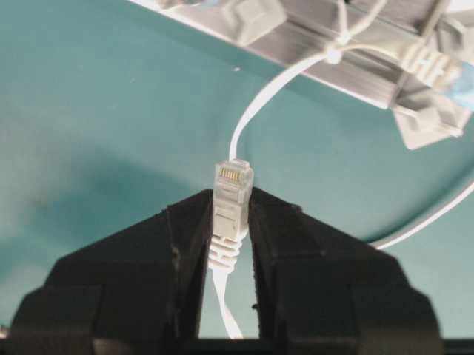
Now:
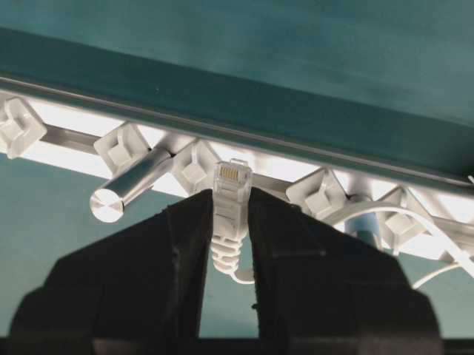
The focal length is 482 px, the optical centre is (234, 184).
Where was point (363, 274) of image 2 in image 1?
on the gripper
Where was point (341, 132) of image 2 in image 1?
out of view
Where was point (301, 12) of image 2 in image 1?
out of view
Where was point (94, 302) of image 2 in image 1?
on the gripper
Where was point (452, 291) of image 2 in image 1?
[304, 130]
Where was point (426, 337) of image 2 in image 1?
on the gripper
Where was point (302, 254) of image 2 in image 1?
on the gripper
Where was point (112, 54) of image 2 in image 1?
out of view
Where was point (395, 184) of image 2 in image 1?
out of view
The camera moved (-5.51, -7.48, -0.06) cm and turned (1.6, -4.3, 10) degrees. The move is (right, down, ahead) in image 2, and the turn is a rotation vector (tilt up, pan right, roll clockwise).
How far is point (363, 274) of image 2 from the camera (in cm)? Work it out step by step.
Same point in image 1: it moves with the camera, so can't triangulate
Depth ≈ 8.4 cm
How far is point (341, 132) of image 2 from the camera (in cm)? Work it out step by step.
Same point in image 1: out of view, so can't triangulate
Depth ≈ 20.8 cm
